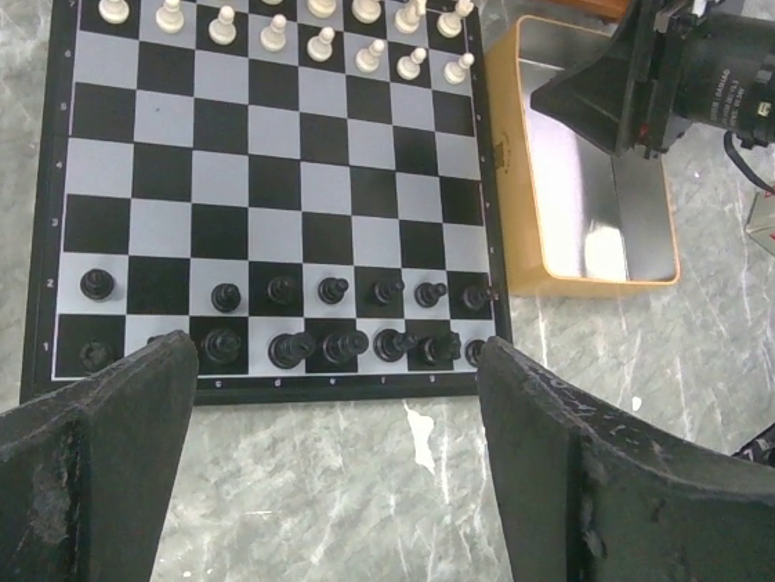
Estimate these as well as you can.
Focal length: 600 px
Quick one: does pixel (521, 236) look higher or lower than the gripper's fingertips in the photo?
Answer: higher
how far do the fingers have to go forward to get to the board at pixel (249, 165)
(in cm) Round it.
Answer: 19 cm
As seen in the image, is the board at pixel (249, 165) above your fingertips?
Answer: yes
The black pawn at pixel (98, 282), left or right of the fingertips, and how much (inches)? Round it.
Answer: 5 in left
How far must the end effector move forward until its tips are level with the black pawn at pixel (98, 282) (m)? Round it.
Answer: 0.10 m
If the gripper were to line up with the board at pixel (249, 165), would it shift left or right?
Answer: left
